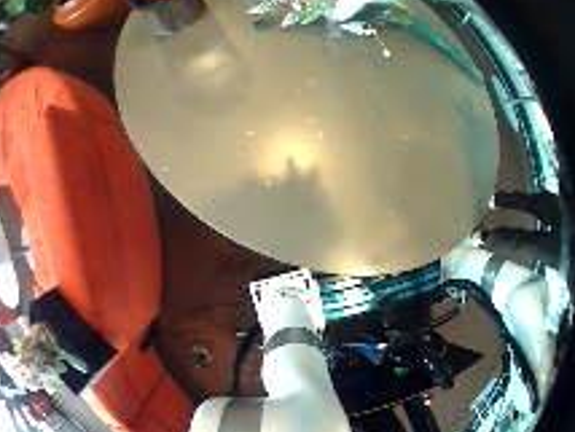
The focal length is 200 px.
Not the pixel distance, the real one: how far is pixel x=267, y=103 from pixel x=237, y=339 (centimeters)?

about 124.6 centimeters

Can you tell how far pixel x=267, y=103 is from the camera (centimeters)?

about 30.5 centimeters

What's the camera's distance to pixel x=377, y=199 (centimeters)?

about 33.4 centimeters

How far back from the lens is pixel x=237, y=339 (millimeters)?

about 1076 millimeters

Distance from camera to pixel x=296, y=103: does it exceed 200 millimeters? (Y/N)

Y

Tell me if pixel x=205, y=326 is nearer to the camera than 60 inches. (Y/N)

Y

